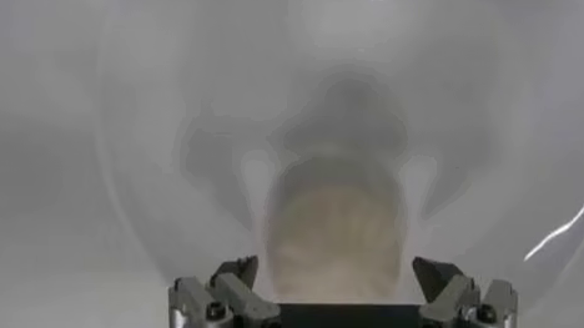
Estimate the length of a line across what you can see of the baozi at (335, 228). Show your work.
Actual size ~ 8.7 cm
Endpoints: (267, 228), (406, 228)
Apparent size = 406 - 267 = 139 px
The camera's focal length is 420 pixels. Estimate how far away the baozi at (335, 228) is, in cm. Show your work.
Depth = focal length * actual size / apparent size = 420 * 8.7 / 139 = 26.3 cm
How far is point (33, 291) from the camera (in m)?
0.25
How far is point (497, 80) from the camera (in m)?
0.27
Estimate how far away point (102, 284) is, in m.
0.25
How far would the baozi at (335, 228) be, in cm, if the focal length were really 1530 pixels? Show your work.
Depth = focal length * actual size / apparent size = 1530 * 8.7 / 139 = 95.8 cm
